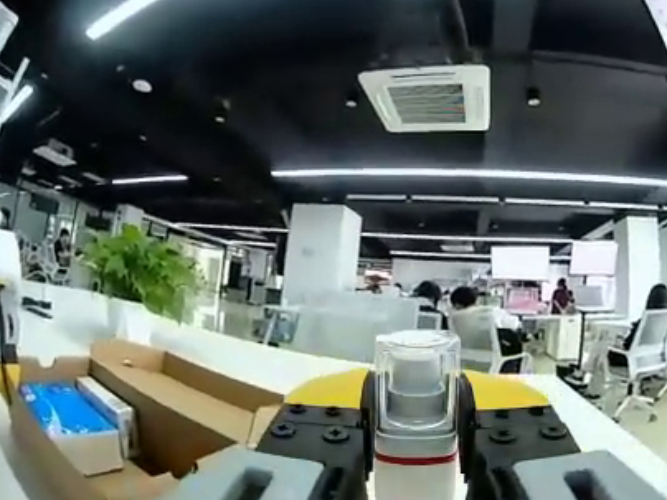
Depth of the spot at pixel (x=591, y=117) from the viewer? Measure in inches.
93.7 inches

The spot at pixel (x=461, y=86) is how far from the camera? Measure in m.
2.170 metres

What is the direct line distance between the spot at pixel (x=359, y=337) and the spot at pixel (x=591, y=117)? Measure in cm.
294.9 centimetres

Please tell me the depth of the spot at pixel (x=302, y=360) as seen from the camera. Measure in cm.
108.7 centimetres

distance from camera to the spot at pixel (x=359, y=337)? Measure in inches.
48.5 inches

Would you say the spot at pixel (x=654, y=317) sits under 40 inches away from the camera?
No

